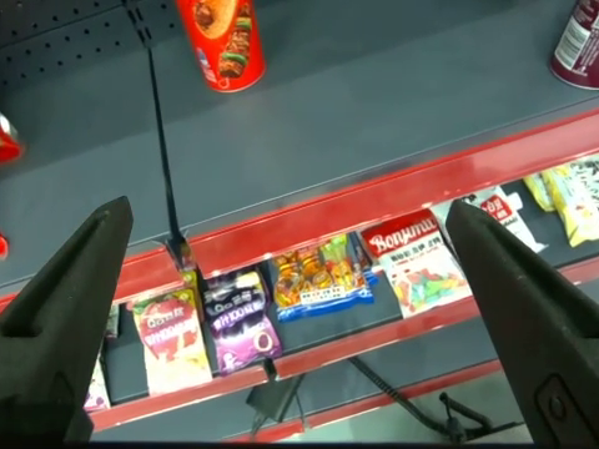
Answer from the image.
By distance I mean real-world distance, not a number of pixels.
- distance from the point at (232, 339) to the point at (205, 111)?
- 40.9 cm.
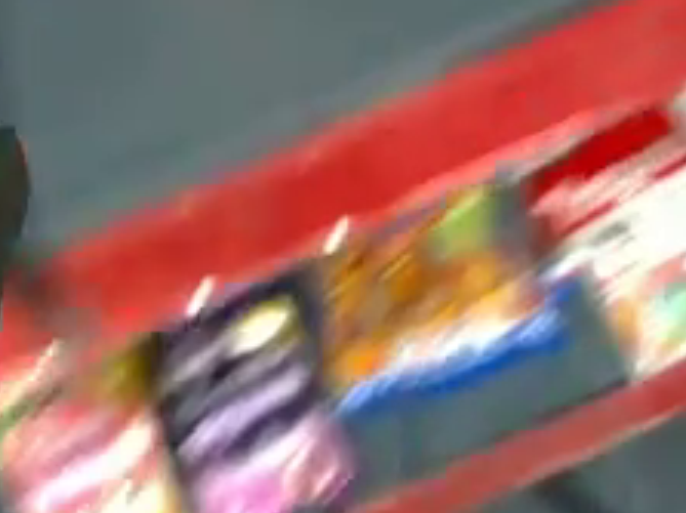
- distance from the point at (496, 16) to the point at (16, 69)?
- 18.3 cm.
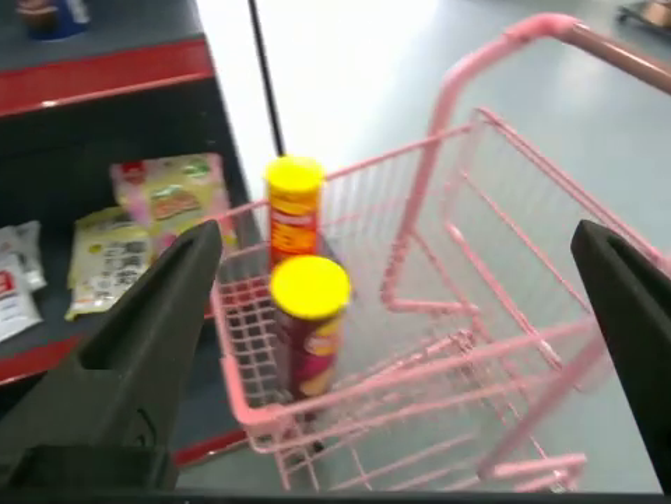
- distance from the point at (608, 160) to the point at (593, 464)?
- 142.0 cm.
